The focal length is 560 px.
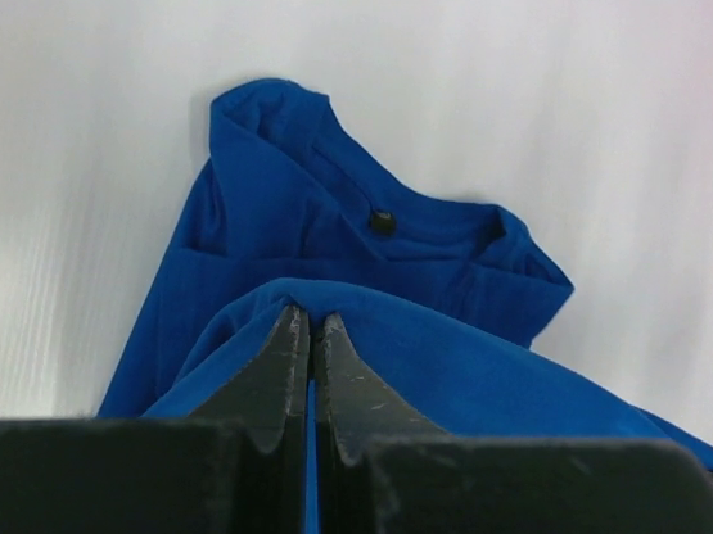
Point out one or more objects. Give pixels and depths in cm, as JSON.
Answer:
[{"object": "collar", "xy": [296, 125], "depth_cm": 29.7}, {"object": "small dark round tag", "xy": [382, 220], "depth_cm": 33.1}]

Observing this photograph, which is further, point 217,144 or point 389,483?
point 217,144

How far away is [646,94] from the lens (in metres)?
0.435

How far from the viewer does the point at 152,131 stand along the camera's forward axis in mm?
265

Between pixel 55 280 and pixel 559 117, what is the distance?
0.335 metres

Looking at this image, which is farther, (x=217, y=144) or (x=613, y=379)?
(x=613, y=379)

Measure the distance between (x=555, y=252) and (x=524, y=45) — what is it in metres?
0.143

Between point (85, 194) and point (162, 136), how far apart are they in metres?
0.047

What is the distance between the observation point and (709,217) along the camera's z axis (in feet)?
1.606

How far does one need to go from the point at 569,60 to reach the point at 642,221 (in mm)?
142

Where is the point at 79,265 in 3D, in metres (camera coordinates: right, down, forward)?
(-0.134, -0.001, 0.256)

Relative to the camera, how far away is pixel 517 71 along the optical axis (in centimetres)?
37.1

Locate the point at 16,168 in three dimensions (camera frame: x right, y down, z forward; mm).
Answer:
(-155, -45, 238)

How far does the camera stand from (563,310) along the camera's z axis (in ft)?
1.365

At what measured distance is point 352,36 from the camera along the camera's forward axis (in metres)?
0.311

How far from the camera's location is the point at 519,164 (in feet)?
1.250

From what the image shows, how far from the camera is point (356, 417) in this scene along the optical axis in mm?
80

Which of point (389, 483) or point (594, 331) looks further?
point (594, 331)
